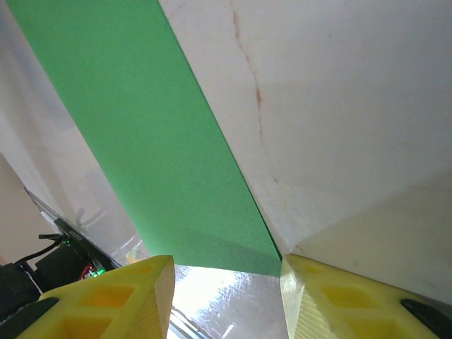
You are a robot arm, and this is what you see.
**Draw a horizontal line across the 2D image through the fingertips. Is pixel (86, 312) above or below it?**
below

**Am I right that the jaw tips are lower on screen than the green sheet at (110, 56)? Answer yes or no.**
yes

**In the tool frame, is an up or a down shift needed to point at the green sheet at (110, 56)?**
up

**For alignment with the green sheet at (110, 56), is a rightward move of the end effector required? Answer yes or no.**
no

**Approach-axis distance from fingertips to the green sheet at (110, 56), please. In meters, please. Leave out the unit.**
0.036

